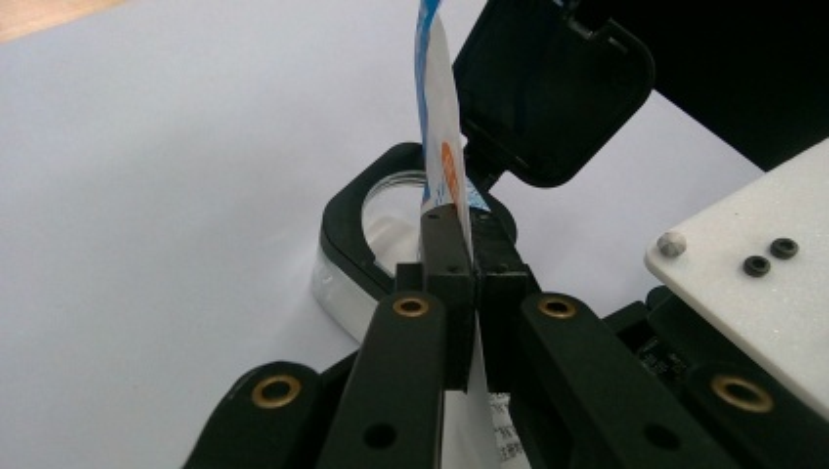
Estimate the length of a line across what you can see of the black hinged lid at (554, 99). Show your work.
Actual size ~ 7.2 cm
Opposite edges: (462, 53), (616, 130)
Apparent size = sqrt((616 - 462)**2 + (130 - 53)**2) = 172 px
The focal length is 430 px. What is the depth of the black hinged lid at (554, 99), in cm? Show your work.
Depth = focal length * actual size / apparent size = 430 * 7.2 / 172 = 18.0 cm
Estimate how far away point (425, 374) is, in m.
0.06
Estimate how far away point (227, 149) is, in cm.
26.8
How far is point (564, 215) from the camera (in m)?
0.32
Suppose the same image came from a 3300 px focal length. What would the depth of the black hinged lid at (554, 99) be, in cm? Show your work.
Depth = focal length * actual size / apparent size = 3300 * 7.2 / 172 = 138.1 cm
